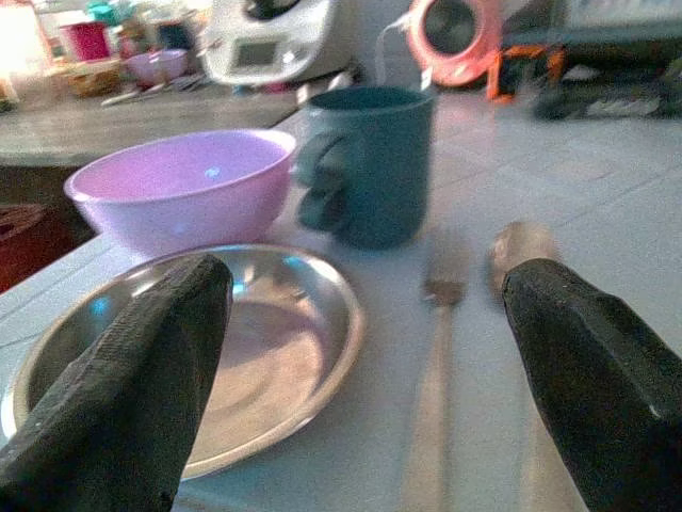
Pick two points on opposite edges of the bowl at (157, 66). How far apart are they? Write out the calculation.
True span ≈ 12.7 cm
Opposite edges: (132, 73), (186, 60)
Apparent span = √((186 − 132)² + (73 − 60)²) = 56 px
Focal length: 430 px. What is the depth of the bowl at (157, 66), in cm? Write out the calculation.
Depth = focal length × true span / apparent span = 430 × 12.7 / 56 = 97.5 cm
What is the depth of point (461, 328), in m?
0.205
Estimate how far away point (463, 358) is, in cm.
18.8
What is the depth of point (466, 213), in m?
0.310
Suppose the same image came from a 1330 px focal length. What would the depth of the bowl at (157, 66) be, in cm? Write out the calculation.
Depth = focal length × true span / apparent span = 1330 × 12.7 / 56 = 301.6 cm
